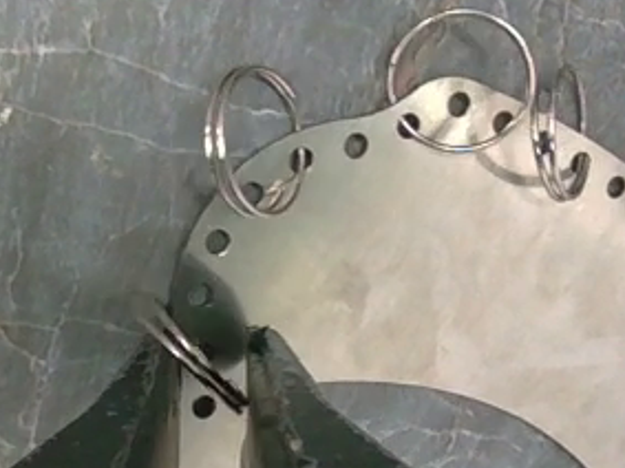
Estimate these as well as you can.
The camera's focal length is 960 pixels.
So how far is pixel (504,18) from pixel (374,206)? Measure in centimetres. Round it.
4 centimetres
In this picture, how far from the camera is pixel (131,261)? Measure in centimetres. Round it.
15 centimetres
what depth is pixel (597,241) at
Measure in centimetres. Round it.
18 centimetres
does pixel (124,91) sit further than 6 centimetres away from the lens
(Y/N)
Y
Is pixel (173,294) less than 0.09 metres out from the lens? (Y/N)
N
